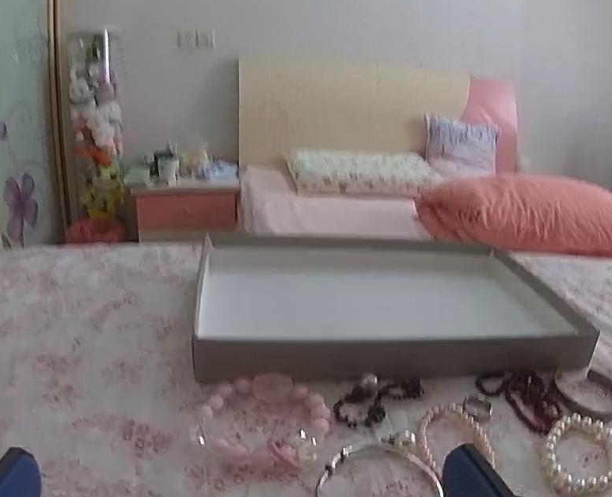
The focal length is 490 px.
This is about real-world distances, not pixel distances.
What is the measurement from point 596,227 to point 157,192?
1669 millimetres

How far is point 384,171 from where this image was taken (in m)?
2.058

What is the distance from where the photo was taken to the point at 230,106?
2.256 meters

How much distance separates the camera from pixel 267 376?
0.309 m

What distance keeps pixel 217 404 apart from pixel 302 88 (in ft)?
6.977

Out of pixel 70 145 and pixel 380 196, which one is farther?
pixel 70 145

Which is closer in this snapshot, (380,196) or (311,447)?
(311,447)

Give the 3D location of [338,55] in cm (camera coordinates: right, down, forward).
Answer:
(17.8, -95.0, 226.5)

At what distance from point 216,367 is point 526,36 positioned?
277.3 cm

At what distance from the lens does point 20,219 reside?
167.5cm

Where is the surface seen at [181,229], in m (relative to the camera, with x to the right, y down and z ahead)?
(-0.532, -0.090, 2.055)

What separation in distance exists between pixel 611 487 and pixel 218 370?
0.269 meters

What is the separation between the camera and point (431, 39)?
2.306 metres

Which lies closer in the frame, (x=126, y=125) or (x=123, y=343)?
(x=123, y=343)

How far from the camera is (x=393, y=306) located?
43.1cm

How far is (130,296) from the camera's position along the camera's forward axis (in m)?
0.420

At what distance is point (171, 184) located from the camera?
6.625 feet

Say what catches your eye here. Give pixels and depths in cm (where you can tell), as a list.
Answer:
- orange pillow [534,205]: 132.1 cm
- pink nightstand [185,209]: 203.0 cm
- pink bead bracelet [262,426]
- empty grey tray [393,350]: 31.6 cm
- white pearl bracelet [582,453]
